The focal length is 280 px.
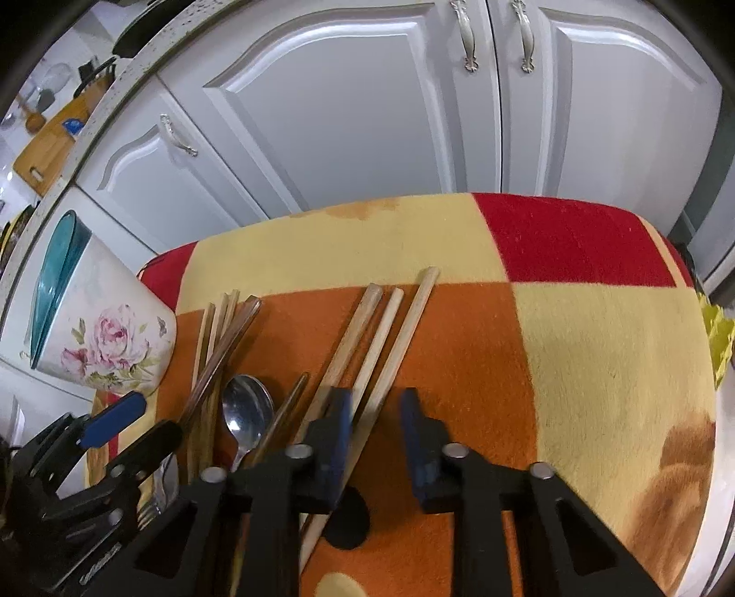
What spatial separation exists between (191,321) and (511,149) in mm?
452

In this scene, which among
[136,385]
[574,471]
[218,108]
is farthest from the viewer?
[218,108]

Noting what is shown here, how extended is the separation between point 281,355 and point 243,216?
1.602 ft

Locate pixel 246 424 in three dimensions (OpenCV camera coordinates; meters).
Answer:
(-0.062, 0.050, 0.127)

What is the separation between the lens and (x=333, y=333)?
0.498 feet

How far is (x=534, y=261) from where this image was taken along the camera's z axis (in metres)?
0.133

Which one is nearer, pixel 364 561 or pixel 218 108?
pixel 364 561

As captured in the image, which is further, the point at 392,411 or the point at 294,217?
the point at 294,217

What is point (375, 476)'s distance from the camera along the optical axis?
0.115 m

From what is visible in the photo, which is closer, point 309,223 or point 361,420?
point 361,420

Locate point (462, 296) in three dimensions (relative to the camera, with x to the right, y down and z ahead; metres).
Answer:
(0.046, -0.015, 0.138)

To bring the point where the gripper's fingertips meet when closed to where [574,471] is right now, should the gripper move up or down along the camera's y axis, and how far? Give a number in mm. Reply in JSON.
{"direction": "down", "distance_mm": 27}

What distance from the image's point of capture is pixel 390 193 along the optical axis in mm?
444

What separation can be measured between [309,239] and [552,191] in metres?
0.429

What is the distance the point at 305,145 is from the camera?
36.1 centimetres

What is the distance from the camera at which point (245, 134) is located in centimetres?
33.4

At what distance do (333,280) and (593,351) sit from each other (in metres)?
0.148

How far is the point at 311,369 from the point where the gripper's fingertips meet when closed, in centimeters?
3.9

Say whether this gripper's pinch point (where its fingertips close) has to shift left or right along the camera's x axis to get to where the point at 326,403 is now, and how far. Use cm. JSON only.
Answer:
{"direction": "left", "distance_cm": 2.2}

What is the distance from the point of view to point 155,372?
0.580 ft

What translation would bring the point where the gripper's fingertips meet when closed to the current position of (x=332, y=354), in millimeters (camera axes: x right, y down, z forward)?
(-21, -21, 18)

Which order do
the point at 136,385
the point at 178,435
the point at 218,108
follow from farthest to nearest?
the point at 218,108
the point at 136,385
the point at 178,435

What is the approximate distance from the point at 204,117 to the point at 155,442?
44.9cm

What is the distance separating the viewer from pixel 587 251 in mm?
124

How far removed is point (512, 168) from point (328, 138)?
0.933 feet

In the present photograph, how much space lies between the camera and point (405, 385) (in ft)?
0.424

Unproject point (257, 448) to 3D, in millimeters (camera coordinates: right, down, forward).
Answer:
(-58, 64, 129)
